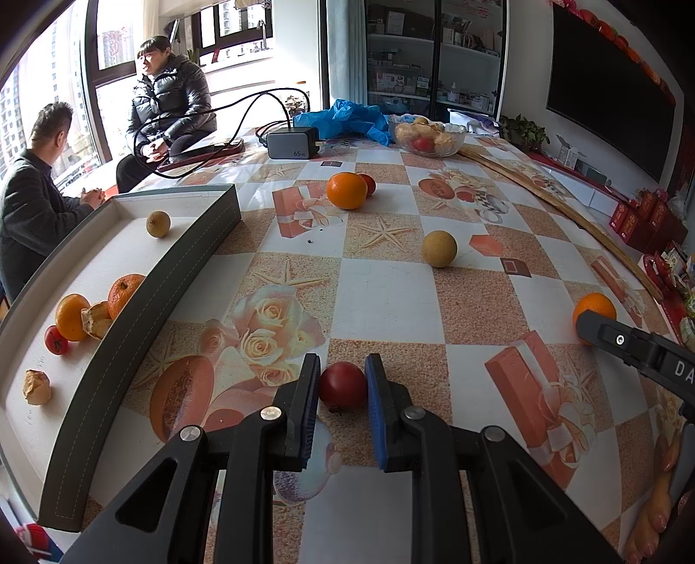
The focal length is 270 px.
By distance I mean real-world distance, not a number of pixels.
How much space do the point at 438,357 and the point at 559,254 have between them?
7.47 inches

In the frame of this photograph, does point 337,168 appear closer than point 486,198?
No

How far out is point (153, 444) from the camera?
0.311 feet

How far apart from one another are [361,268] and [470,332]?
0.081 meters

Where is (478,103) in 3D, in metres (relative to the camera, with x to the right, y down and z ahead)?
(0.946, -1.335, 1.298)

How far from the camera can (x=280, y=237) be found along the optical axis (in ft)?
0.656

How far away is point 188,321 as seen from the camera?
0.488ft

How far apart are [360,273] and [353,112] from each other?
0.354m

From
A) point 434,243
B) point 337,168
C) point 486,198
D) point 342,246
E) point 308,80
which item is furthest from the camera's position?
point 308,80

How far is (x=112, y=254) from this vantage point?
196 millimetres

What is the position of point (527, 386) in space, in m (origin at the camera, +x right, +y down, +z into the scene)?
(0.104, 0.050, 0.115)

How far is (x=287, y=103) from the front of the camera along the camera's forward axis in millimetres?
1039

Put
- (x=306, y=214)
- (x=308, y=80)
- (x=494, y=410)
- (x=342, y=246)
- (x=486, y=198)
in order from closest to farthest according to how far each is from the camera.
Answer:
(x=494, y=410) → (x=342, y=246) → (x=306, y=214) → (x=486, y=198) → (x=308, y=80)

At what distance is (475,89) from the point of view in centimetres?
122.9

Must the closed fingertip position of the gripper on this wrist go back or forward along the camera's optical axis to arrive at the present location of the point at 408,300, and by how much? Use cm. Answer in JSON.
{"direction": "forward", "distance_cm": 2.7}

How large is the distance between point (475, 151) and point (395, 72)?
1.483m

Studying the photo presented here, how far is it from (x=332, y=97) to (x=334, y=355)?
1553mm

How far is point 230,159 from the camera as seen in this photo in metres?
0.355

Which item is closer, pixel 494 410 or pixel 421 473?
pixel 421 473

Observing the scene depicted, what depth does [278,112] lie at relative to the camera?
106.7 centimetres

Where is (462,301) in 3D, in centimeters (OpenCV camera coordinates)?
(7.7, 0.3, 15.7)

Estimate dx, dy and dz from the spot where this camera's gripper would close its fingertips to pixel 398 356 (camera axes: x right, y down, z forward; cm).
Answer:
(3.0, -0.4, 0.2)

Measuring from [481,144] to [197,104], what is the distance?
4.157ft

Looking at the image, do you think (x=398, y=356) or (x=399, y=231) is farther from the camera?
(x=399, y=231)

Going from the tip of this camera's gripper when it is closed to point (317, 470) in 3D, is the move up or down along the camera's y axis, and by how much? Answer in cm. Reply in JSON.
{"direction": "down", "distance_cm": 3.9}

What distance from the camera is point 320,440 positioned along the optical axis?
4.11 inches

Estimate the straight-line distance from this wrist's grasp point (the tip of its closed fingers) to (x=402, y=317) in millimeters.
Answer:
46
